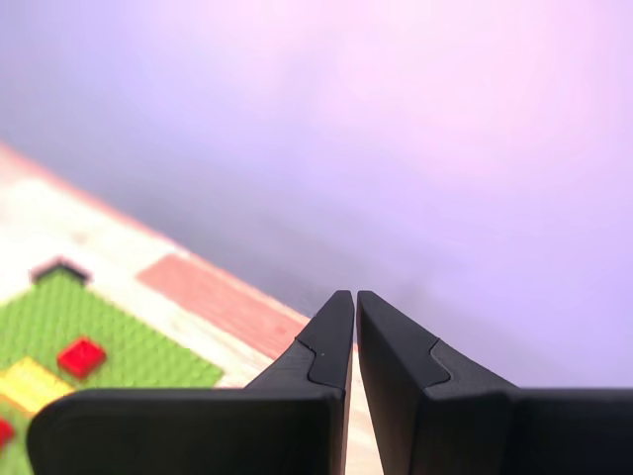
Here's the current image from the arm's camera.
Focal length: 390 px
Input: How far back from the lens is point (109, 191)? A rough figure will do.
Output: approximately 139cm
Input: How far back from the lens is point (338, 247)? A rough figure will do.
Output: approximately 113cm
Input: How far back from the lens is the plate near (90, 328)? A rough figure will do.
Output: approximately 45cm
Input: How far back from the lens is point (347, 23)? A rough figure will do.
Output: approximately 86cm
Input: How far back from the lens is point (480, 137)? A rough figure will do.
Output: approximately 86cm
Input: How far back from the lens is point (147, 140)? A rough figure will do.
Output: approximately 122cm
